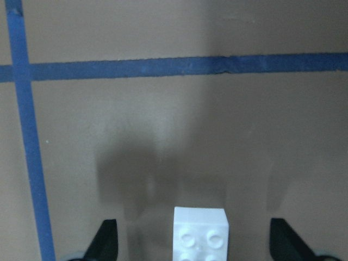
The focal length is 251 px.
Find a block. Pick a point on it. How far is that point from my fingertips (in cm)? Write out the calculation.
Where the fingertips would meet: pixel (194, 221), depth ≈ 16.0 cm
Block: pixel (200, 233), depth ≈ 14.0 cm
Forward = object depth − fingertip depth = 14.0 − 16.0 = -2.0 cm
Right of the fingertips ≈ 0.2 cm
Down from the fingertips ≈ -0.1 cm
Total distance = √(forward² + right² + down²) = √((-2.0)² + 0.2² + (-0.1)²) = 2.0 cm
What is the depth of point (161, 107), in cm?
14.9
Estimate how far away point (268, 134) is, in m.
0.15
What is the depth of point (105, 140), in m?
0.15
